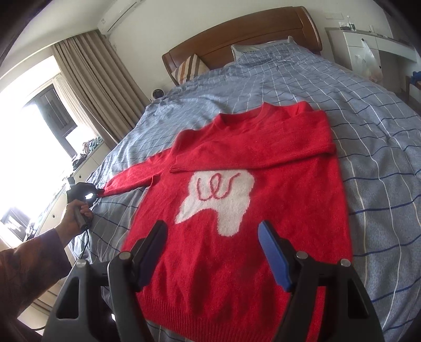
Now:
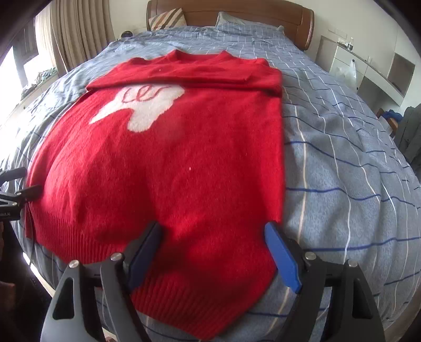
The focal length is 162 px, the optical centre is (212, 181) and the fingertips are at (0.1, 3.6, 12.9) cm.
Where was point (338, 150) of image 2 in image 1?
[392, 196]
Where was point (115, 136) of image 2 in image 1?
[210, 241]
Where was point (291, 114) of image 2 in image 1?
[349, 176]
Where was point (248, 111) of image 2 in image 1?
[315, 190]
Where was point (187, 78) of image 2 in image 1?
[251, 161]
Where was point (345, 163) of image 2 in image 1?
[399, 207]
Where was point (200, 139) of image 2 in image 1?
[282, 234]
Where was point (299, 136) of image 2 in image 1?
[360, 203]
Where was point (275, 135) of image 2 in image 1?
[341, 210]
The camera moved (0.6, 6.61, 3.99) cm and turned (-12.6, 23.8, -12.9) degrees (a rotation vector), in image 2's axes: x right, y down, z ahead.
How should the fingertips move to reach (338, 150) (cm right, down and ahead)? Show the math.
Same point in image 1: (392, 196)
Lens distortion: too large to triangulate
Depth by eye ≈ 14.9 cm
Right of the camera ≈ 15.3 cm
Down from the camera ≈ -3.7 cm
Offset = (right, down, depth) - fingertips = (15.3, -3.7, 14.9) - (0.1, 3.6, 12.9) = (15.2, -7.3, 2.0) cm
Between the fingers? no
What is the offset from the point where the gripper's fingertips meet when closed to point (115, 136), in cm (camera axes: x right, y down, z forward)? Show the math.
Same point in image 1: (210, 241)
Lens distortion: too large to triangulate
Depth by eye ≈ 13.5 cm
Right of the camera ≈ -9.5 cm
Down from the camera ≈ -4.4 cm
Offset = (right, down, depth) - fingertips = (-9.5, -4.4, 13.5) - (0.1, 3.6, 12.9) = (-9.6, -8.0, 0.6) cm
Between the fingers? no
